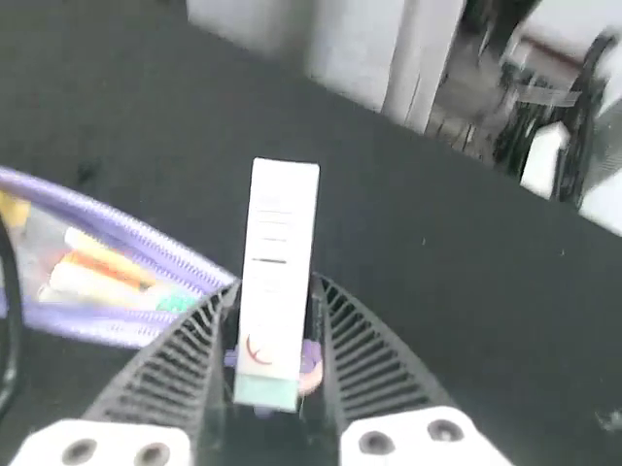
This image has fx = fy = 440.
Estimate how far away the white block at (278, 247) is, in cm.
12.3
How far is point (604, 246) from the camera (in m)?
0.401
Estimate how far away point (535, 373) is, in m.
0.348
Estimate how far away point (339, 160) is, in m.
0.399
